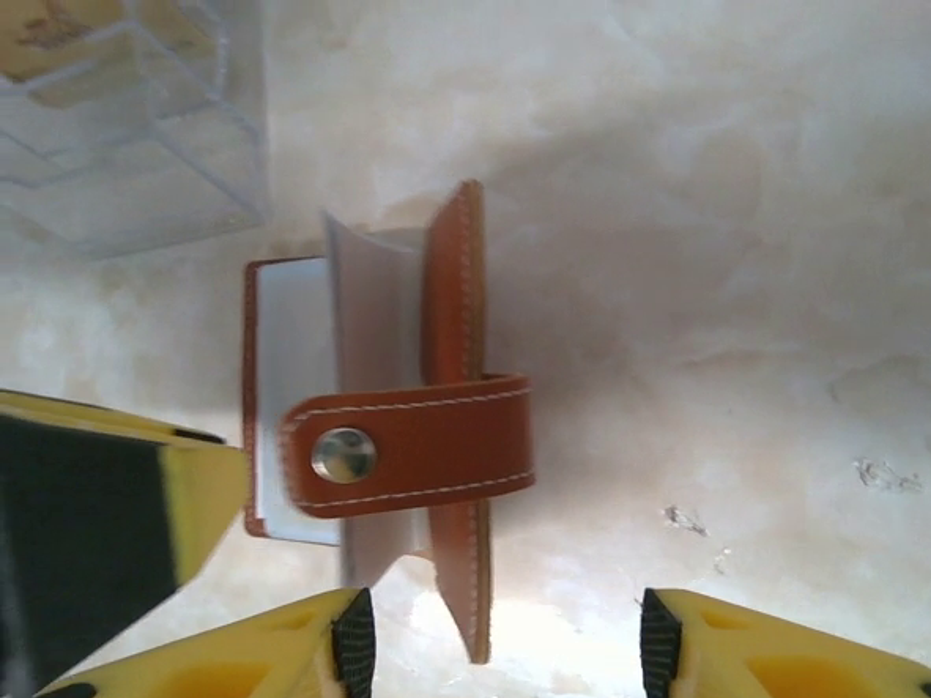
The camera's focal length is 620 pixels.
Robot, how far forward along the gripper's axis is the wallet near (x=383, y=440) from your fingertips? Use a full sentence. The remaining forward travel before the fingers are even with the wallet near (x=383, y=440) is 4.4 centimetres.
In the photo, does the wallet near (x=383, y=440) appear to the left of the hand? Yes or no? Yes.
